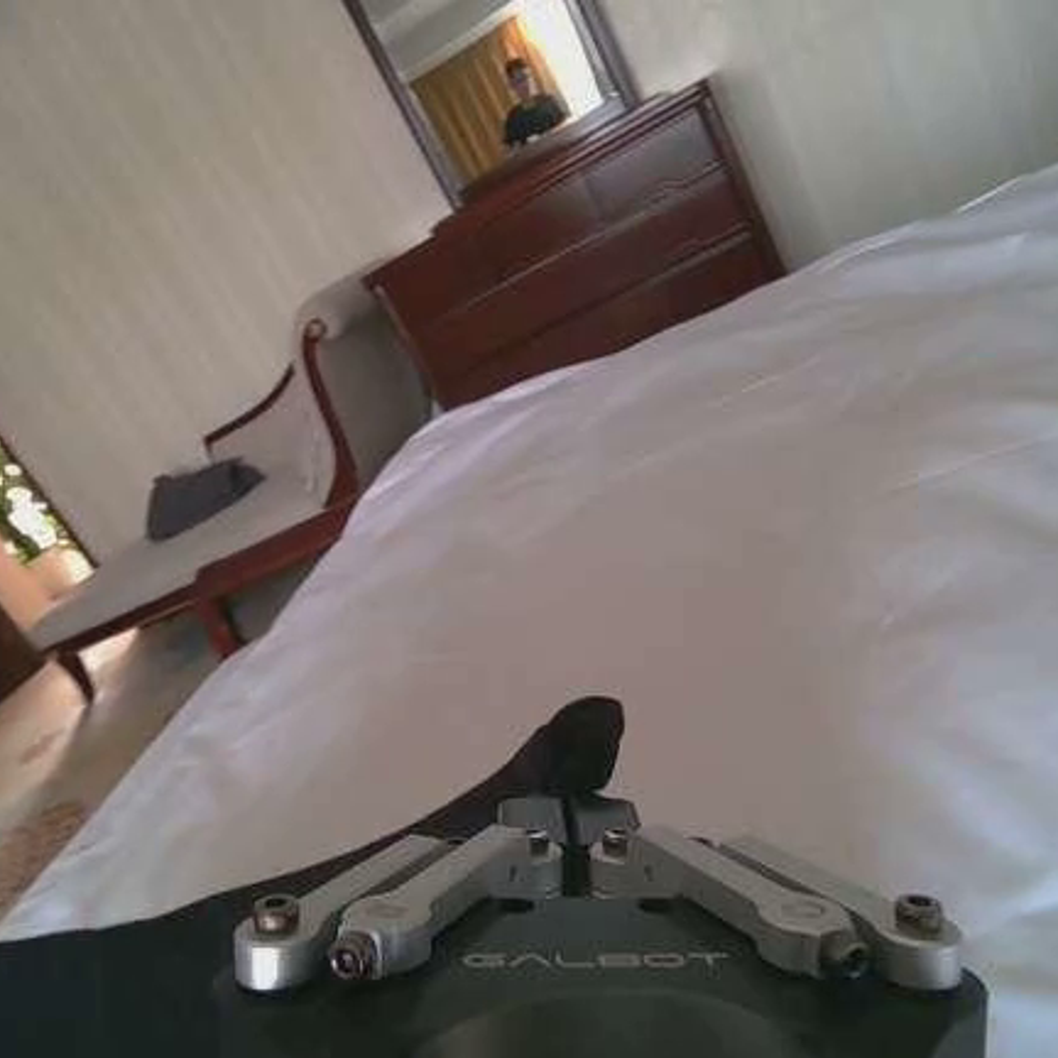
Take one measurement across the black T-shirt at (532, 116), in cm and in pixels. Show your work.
Physical span ≈ 19.0 cm
Edges: (505, 131), (559, 103)
Span in the image = √((559 - 505)² + (131 - 103)²) = 61 px
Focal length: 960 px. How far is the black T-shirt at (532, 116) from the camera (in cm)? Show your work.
Depth = focal length · physical span / span in the image = 960 · 19.0 / 61 = 299.0 cm
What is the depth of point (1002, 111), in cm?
275.9
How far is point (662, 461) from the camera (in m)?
0.888
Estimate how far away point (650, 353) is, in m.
1.260
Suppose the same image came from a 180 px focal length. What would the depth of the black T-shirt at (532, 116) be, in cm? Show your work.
Depth = focal length · physical span / span in the image = 180 · 19.0 / 61 = 56.1 cm
